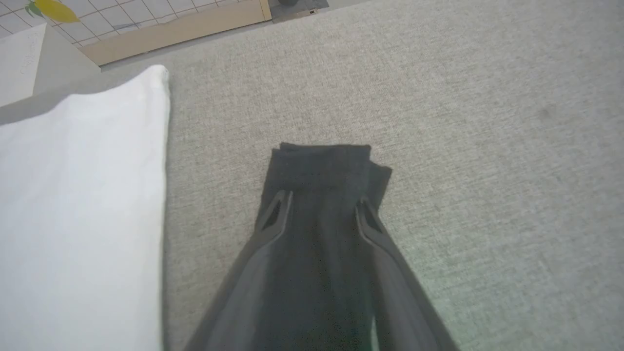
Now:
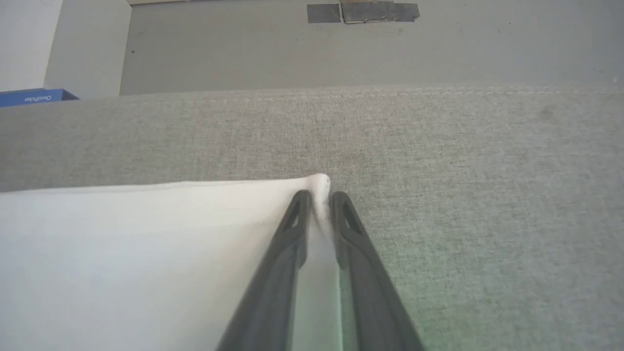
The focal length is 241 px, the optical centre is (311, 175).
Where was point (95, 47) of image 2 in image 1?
hidden
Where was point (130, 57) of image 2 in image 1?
hidden
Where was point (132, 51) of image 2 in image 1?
hidden
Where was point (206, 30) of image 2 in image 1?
hidden
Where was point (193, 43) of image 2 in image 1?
hidden
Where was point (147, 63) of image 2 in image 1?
hidden
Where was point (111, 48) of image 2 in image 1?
hidden
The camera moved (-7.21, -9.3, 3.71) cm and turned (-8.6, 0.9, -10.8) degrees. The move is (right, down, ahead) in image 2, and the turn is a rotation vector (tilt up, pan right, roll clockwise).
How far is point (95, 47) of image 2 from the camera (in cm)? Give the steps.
Match in image 1: hidden, so can't triangulate
Depth ≈ 43.8 cm
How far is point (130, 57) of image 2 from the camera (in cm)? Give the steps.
Match in image 1: hidden, so can't triangulate
Depth ≈ 50.9 cm
